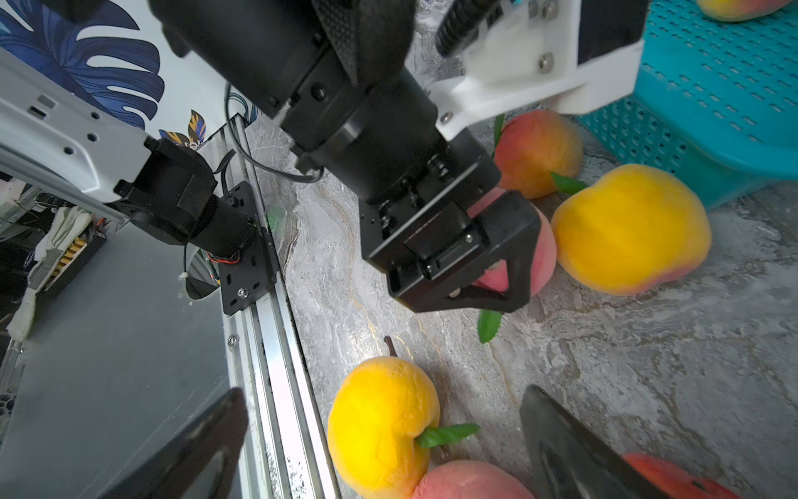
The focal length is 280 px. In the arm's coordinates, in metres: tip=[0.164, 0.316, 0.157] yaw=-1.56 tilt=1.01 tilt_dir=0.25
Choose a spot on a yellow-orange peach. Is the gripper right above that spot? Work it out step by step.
Yellow-orange peach: pixel (631, 229)
Spot straight below the gripper: (454, 408)
Gap right in the image: about 0.121 m
Gap up in the image: about 0.086 m
Image right, in the arm's axes = (cos(yaw), sin(yaw)) = (cos(-1.56), sin(-1.56)) = (0.011, -1.000)
Image up, in the arm's axes = (-sin(yaw), cos(yaw)) = (1.000, 0.011)
Move = gap right * image right + gap up * image up = 0.121 * (0.011, -1.000) + 0.086 * (1.000, 0.011) = (0.087, -0.120) m
Target = tip + move = (0.164, 0.316) + (0.087, -0.120) = (0.251, 0.196) m
Distance to move = sqrt(0.087^2 + (-0.120)^2) = 0.148 m
Lined up (within 0.02 m)? 0.148 >= 0.02, so no
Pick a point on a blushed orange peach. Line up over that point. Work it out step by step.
Blushed orange peach: pixel (538, 150)
Spot straight below the gripper: (454, 408)
Gap right in the image: about 0.091 m
Gap up in the image: about 0.163 m
Image right, in the arm's axes = (cos(yaw), sin(yaw)) = (cos(-1.56), sin(-1.56)) = (0.011, -1.000)
Image up, in the arm's axes = (-sin(yaw), cos(yaw)) = (1.000, 0.011)
Move = gap right * image right + gap up * image up = 0.091 * (0.011, -1.000) + 0.163 * (1.000, 0.011) = (0.164, -0.089) m
Target = tip + move = (0.164, 0.316) + (0.164, -0.089) = (0.328, 0.227) m
Distance to move = sqrt(0.164^2 + (-0.089)^2) = 0.187 m
Lined up before moving (within 0.02 m)? 0.187 >= 0.02, so no
